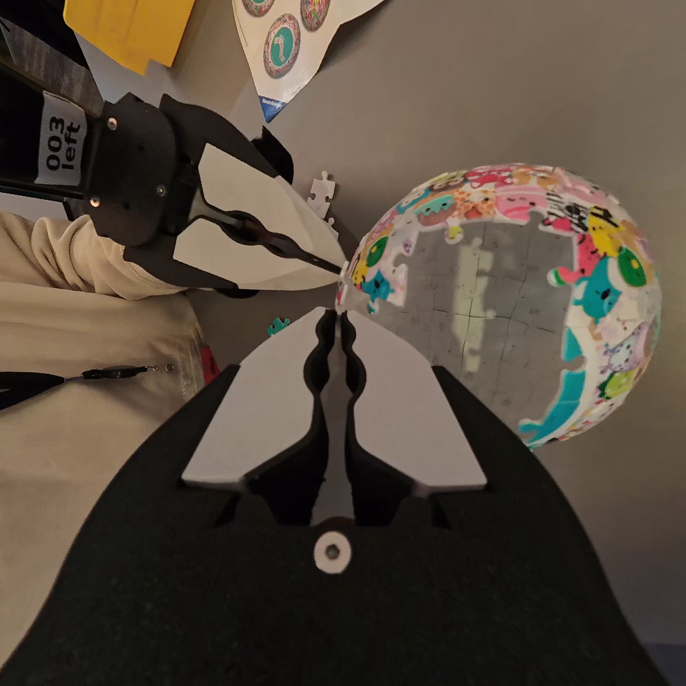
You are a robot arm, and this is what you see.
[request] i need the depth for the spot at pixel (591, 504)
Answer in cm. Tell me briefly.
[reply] The spot at pixel (591, 504) sits 19.9 cm from the camera.
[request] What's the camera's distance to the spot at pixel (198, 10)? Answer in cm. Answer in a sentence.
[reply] From the lens, the spot at pixel (198, 10) is about 31.8 cm away.
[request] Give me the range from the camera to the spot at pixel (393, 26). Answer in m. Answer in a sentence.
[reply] From the viewpoint of this photo, the spot at pixel (393, 26) is 0.215 m away.
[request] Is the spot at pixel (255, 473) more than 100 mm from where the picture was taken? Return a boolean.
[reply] False
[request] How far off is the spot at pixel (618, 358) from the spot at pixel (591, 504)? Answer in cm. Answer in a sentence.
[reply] As the crow flies, the spot at pixel (591, 504) to the spot at pixel (618, 358) is 16.0 cm.
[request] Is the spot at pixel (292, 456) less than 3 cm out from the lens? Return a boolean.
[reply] False
